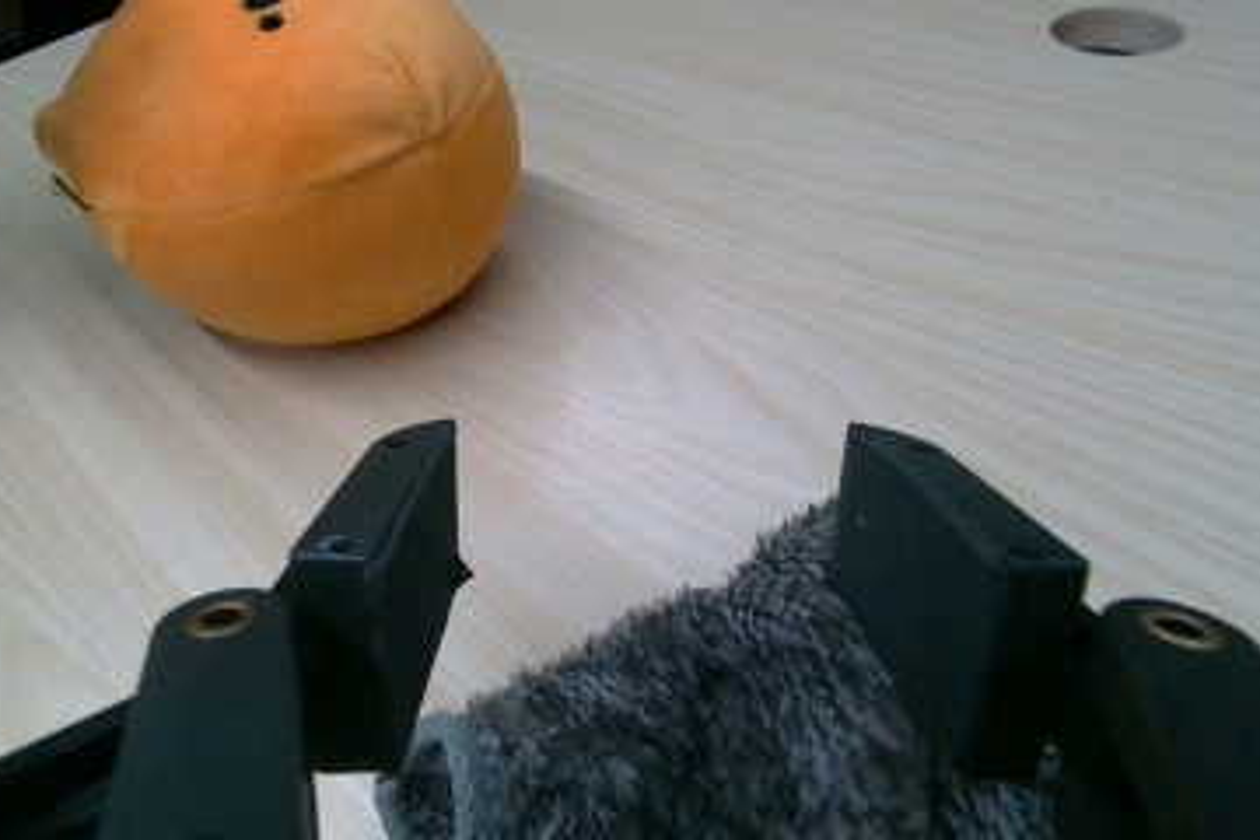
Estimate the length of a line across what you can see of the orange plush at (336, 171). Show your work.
True size ≈ 13.0 cm
Edges: (57, 171), (519, 171)
Apparent size = 519 - 57 = 462 px
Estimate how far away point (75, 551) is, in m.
0.21
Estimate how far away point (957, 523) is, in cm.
7.5
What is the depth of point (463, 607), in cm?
18.2
